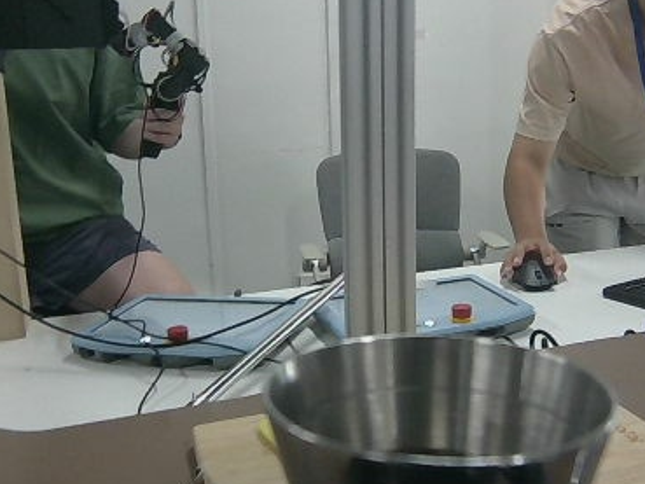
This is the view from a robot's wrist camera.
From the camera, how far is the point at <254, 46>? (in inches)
101.4 inches
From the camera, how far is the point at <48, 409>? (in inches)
39.0 inches
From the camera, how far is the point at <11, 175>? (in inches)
48.6 inches
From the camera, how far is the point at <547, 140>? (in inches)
60.9 inches
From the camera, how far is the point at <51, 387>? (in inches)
41.7 inches
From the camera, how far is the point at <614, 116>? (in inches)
62.8 inches
